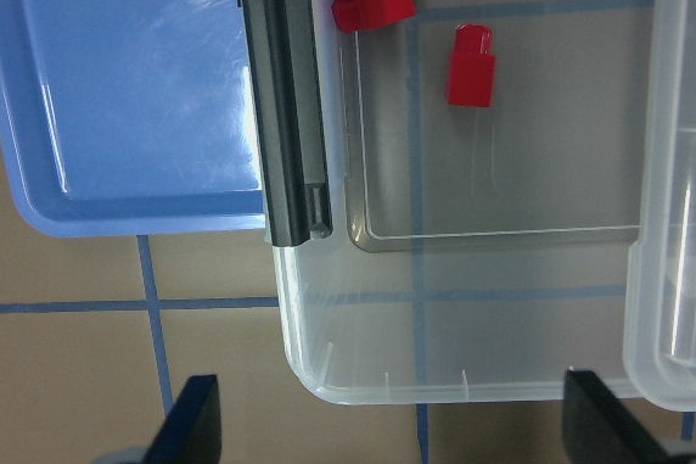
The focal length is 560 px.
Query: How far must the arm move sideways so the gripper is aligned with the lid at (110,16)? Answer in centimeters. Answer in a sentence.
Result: The lateral move that lines the hand up with the lid at (110,16) is 19.9 cm to the left.
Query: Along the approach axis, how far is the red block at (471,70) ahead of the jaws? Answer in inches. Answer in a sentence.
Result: Along the tool axis, the red block at (471,70) sits beyond the tool tip by 10.1 in.
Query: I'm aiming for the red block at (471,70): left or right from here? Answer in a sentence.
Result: To line up with the red block at (471,70), the gripper must shift right.
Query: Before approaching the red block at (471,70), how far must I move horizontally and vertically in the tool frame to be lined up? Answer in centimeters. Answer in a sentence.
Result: To center the red block at (471,70) on the tool axis, the gripper moves 7.6 cm to the right and 10.9 cm up.
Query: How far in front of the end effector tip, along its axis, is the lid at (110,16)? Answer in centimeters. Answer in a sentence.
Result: To be level with the lid at (110,16), the gripper must still advance 30.2 cm.
